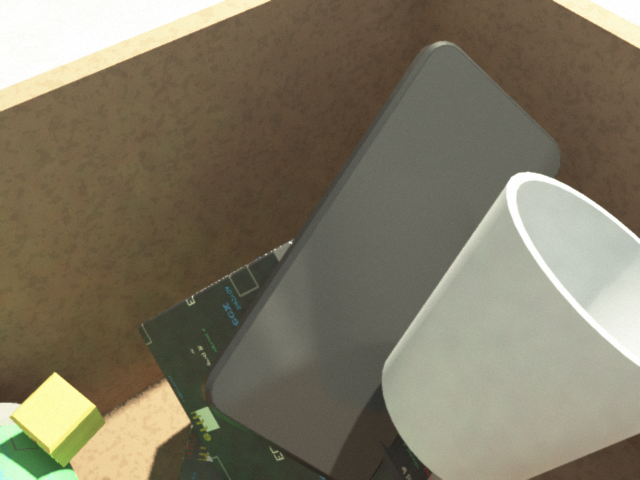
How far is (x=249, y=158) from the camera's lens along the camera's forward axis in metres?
0.344

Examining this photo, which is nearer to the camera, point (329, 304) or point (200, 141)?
point (329, 304)

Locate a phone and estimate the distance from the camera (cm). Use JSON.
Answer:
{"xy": [372, 265], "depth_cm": 24.3}

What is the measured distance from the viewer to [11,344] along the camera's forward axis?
1.057ft

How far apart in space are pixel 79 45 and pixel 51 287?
403 millimetres

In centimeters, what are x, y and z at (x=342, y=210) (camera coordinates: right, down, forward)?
(0.8, -1.0, 23.7)

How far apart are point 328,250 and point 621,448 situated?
0.252 m

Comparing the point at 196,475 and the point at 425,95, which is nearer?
the point at 425,95

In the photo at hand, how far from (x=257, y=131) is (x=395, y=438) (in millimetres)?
161

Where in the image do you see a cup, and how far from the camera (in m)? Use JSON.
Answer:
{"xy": [524, 341], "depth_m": 0.174}

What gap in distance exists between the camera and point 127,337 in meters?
0.373

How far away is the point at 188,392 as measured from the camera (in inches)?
11.82

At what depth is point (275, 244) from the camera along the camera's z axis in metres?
0.405

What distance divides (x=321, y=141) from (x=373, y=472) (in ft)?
0.603

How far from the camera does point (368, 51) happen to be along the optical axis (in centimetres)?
34.9

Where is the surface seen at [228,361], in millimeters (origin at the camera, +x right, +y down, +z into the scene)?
(-30, 40, 226)

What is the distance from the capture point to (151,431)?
39.8 cm

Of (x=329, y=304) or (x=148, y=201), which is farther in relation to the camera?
(x=148, y=201)

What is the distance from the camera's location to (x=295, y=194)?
0.386 metres
